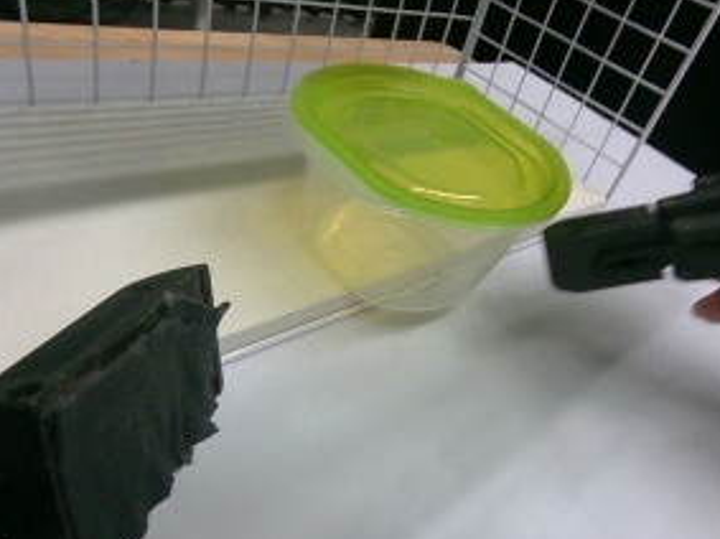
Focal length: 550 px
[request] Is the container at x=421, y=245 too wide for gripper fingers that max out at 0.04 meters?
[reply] Yes.
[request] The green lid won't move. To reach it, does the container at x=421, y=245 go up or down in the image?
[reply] up
